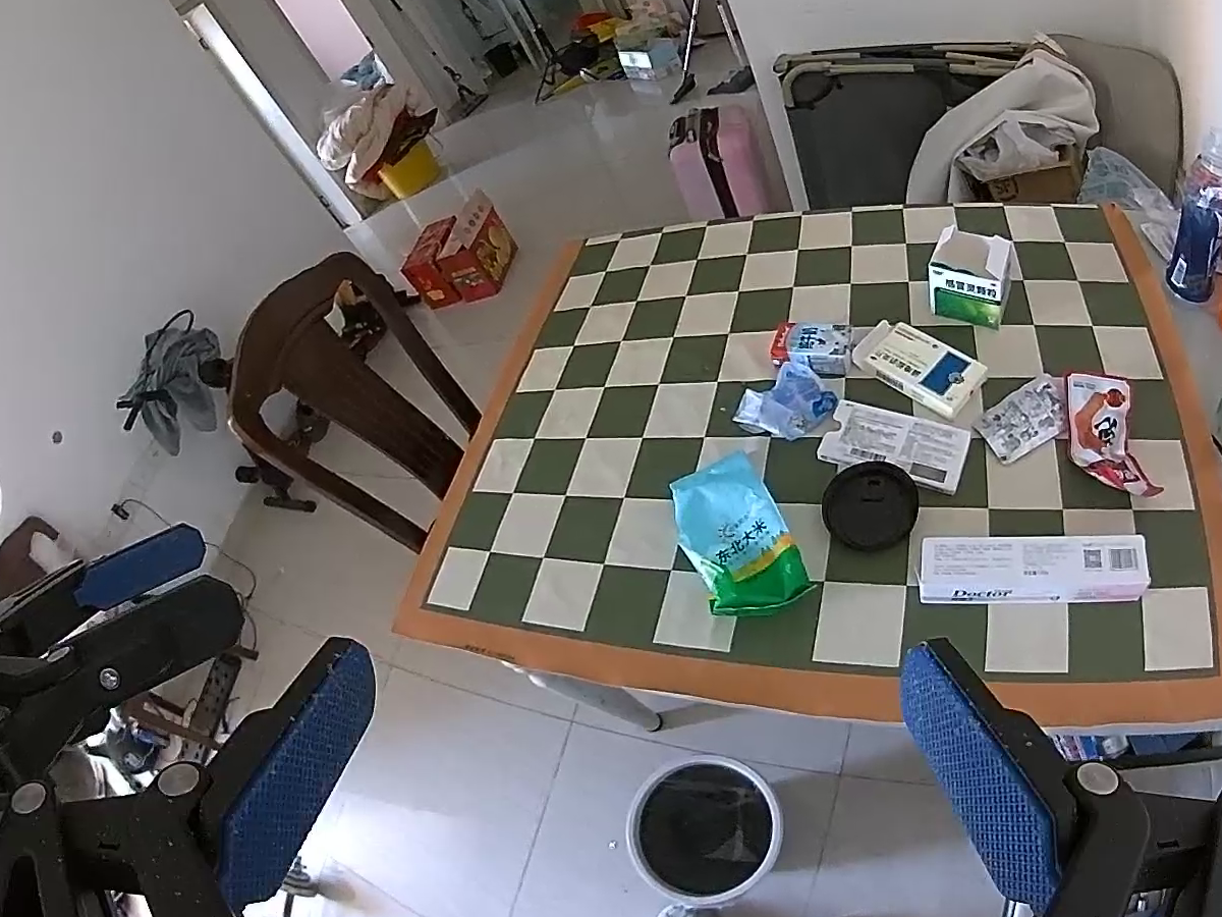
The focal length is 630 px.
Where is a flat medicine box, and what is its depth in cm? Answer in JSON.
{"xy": [919, 371], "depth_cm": 62.3}
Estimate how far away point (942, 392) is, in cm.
59.8
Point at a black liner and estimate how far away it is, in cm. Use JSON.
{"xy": [707, 828], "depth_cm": 100.8}
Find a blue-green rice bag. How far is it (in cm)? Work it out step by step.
Pixel: (739, 536)
Opposite edges: (690, 563), (784, 516)
Size in pixels = √((784 - 690)² + (563 - 516)²) = 105 px
Actual size ≈ 9.6 cm
Distance = focal length · actual size / size in pixels = 630 · 9.6 / 105 = 57.6 cm
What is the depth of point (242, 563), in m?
2.09
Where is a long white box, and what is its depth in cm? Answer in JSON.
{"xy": [1032, 570], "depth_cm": 45.4}
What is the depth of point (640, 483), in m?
0.68
